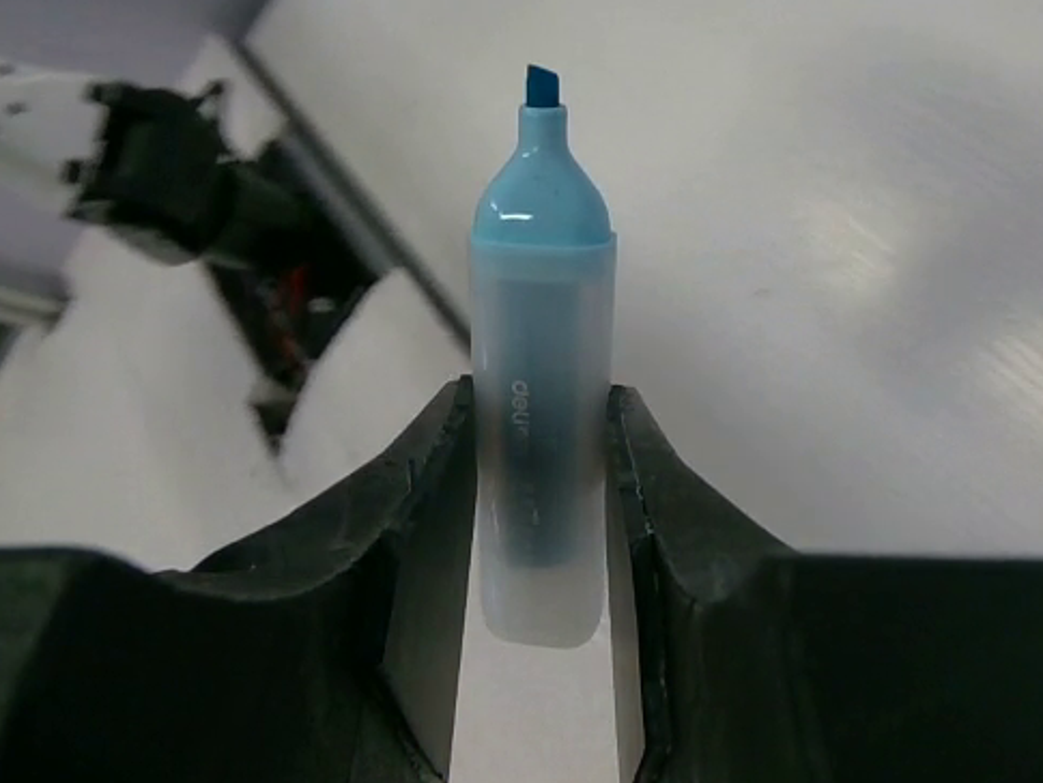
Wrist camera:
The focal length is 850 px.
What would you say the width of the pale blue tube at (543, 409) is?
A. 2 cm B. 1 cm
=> A.
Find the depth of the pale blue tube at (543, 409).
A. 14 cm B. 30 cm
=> A.
